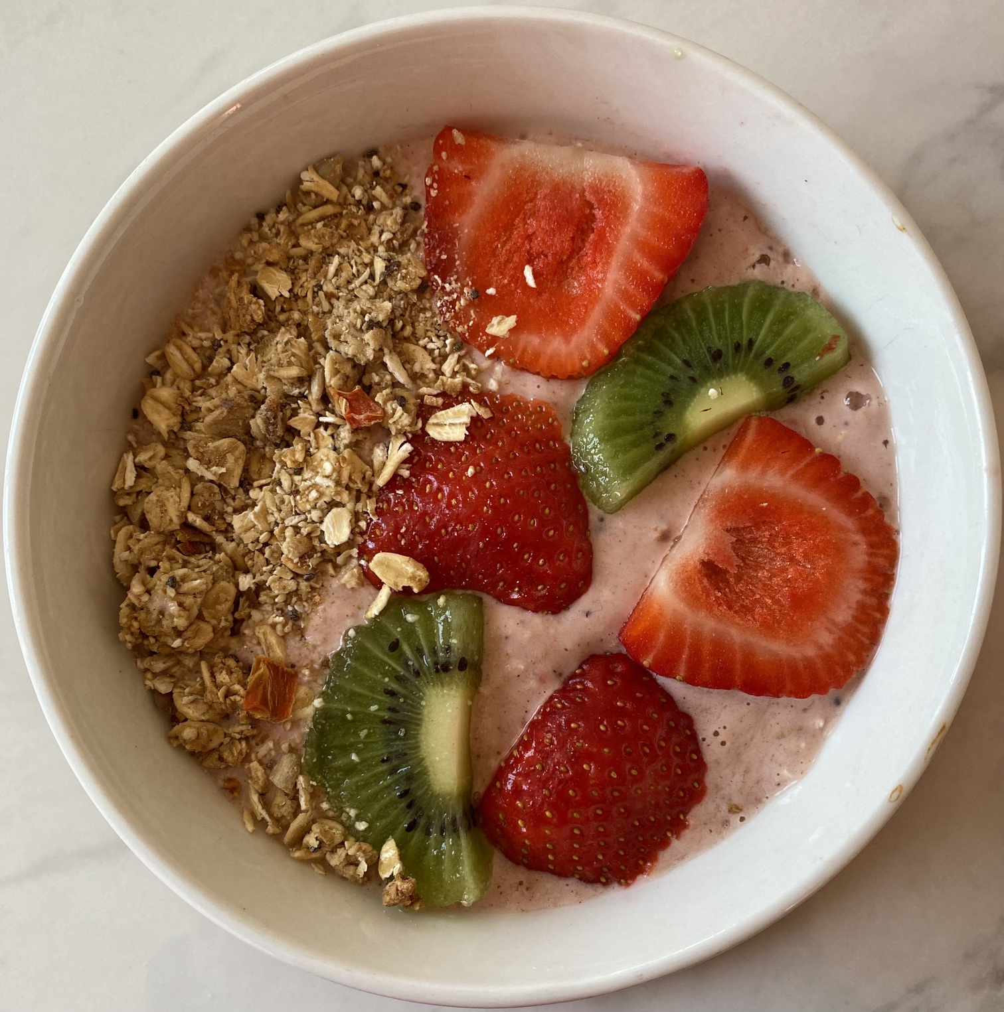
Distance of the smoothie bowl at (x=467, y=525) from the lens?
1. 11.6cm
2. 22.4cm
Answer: 2.
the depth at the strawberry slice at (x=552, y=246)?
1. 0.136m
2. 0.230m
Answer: 2.
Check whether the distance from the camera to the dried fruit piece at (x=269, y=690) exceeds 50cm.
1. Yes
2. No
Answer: 2.
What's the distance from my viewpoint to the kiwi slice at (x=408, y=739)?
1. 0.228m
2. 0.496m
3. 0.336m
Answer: 1.
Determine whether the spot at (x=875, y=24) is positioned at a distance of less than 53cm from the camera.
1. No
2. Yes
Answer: 2.
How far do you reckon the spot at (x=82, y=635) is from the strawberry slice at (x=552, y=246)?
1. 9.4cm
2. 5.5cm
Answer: 1.
